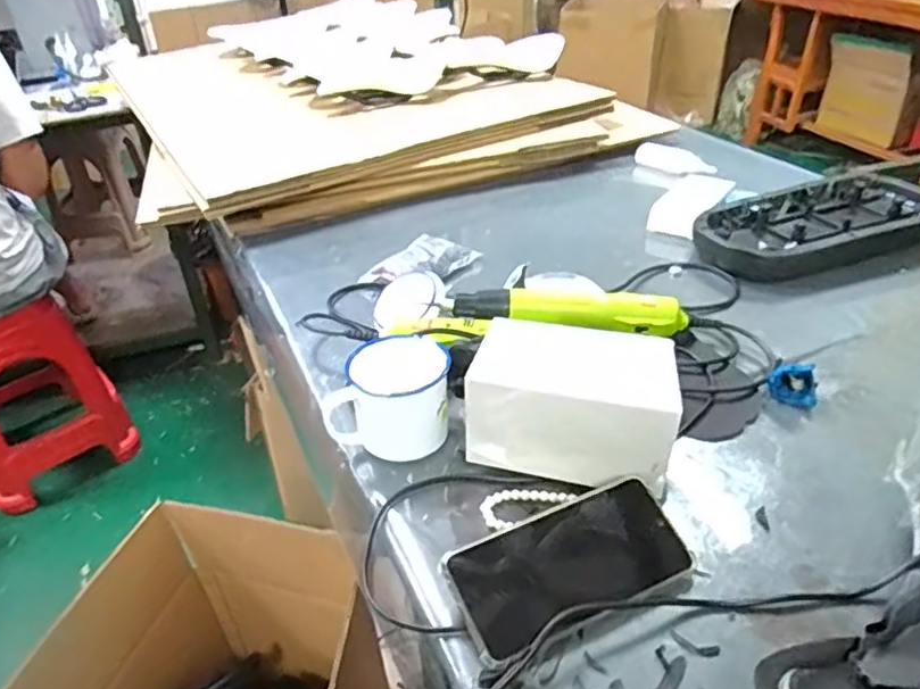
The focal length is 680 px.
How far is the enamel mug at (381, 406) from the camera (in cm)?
59.0
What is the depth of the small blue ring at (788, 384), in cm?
60.2
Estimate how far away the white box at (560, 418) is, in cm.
55.3
